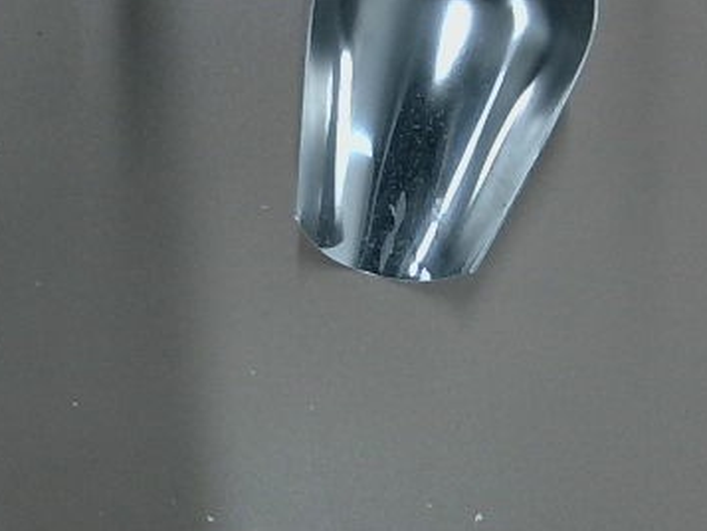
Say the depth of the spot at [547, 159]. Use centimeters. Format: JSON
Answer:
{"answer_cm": 35.6}
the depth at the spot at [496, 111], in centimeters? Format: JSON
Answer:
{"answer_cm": 32.4}
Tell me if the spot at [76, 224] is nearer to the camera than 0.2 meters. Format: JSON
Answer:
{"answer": false}
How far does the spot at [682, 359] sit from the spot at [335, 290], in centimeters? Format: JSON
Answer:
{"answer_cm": 13.5}
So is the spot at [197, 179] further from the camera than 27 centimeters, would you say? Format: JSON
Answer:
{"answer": true}
